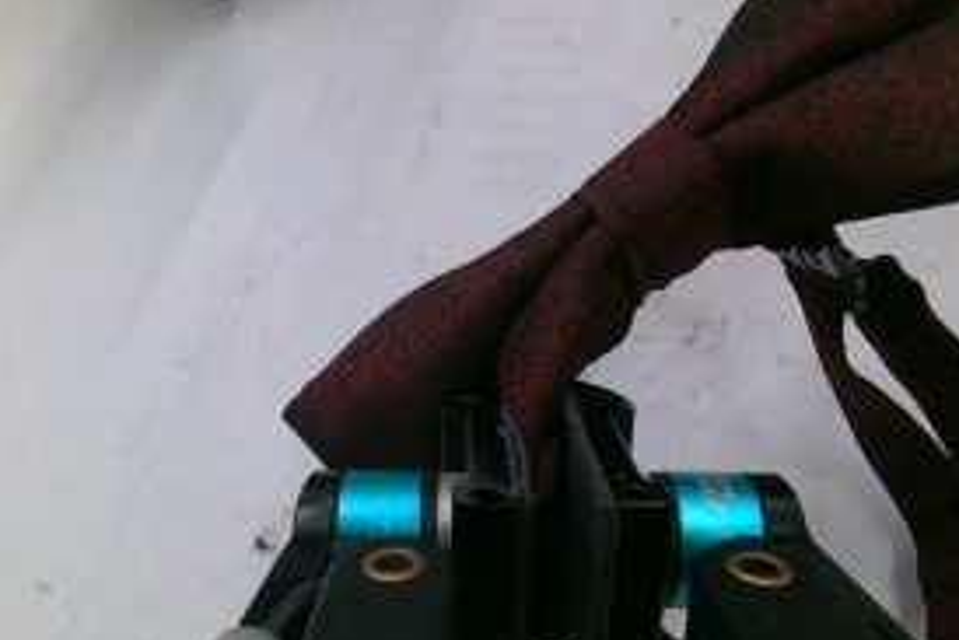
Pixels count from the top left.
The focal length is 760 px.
Tell me the distance from the viewpoint to the knot near (652, 194). (Unit: meters) Number only.
0.09
Determine whether the knot near (652, 194) is wider than 0.03 metres. (yes/no)
no
